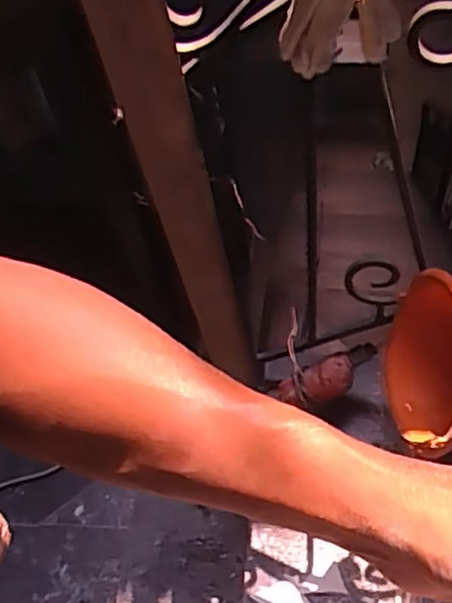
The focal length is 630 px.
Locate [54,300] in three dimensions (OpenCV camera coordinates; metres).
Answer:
(-0.080, 0.002, 0.323)

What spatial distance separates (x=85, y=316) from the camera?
315mm

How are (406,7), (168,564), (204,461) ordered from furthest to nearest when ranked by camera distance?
(168,564) > (406,7) > (204,461)

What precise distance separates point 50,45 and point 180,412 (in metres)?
0.54

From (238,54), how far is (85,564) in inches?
48.55

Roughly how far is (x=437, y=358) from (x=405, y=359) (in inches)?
2.56

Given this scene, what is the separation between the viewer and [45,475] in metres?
1.84

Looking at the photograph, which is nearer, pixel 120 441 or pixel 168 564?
pixel 120 441

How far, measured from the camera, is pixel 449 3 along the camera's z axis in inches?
23.93

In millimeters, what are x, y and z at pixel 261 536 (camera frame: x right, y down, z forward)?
(61, 418, 1074)

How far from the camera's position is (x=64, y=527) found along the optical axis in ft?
5.16

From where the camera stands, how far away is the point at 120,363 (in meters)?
0.30

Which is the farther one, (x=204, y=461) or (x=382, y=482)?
(x=204, y=461)

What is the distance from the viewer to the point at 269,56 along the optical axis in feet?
2.27

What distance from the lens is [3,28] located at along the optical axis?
28.09 inches

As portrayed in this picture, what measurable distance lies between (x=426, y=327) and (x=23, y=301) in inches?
25.14

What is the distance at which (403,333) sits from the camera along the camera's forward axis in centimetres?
89.1

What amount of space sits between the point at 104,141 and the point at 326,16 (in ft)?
1.09

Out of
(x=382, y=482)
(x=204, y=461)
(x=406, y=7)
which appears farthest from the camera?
(x=406, y=7)

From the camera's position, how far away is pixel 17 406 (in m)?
0.31

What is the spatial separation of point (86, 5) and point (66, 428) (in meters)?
0.46

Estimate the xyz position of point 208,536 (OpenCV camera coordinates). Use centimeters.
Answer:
(-3.7, 49.7, 129.2)
